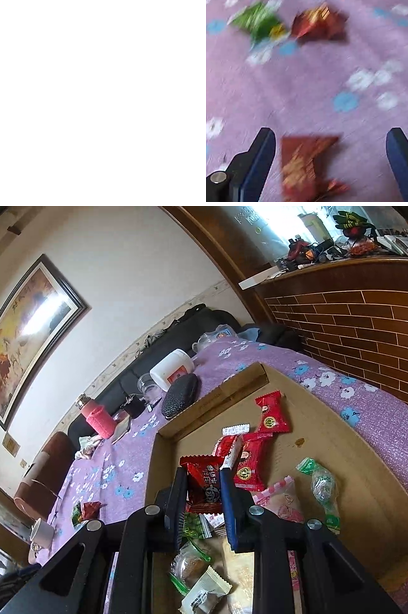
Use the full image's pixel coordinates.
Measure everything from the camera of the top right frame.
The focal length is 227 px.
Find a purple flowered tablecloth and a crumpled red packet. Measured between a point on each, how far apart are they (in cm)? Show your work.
Purple flowered tablecloth: pixel (369, 53), depth ~ 26.2 cm
Crumpled red packet: pixel (322, 21), depth ~ 24.9 cm
Gap across the image ~ 6.5 cm
Depth gap = 26.2 - 24.9 = 1.3 cm
Straight-line distance = sqrt(gap across the image**2 + depth gap**2) = sqrt(6.5**2 + 1.3**2) = 6.6 cm
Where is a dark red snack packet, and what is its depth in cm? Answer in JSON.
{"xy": [309, 170], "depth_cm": 16.3}
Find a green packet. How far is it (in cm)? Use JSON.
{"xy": [259, 20], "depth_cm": 24.0}
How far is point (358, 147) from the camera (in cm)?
18.9
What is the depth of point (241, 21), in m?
0.246
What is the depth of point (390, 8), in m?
0.328
